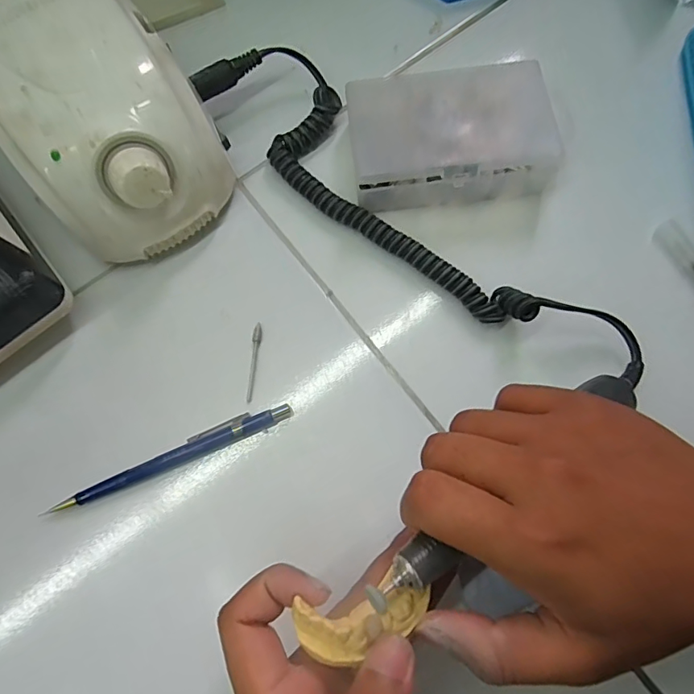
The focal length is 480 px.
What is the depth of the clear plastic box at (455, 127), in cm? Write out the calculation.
Edge pixels: (351, 148), (557, 124)
Actual size parallel to the image plane ~ 12.4 cm
Apparent size = sqrt((557 - 351)**2 + (148 - 124)**2) = 207 px
Depth = focal length * actual size / apparent size = 480 * 12.4 / 207 = 28.8 cm
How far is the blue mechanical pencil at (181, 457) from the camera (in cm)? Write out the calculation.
Edge pixels: (44, 513), (291, 408)
Actual size parallel to the image plane ~ 14.6 cm
Apparent size = sqrt((291 - 44)**2 + (513 - 408)**2) = 268 px
Depth = focal length * actual size / apparent size = 480 * 14.6 / 268 = 26.1 cm
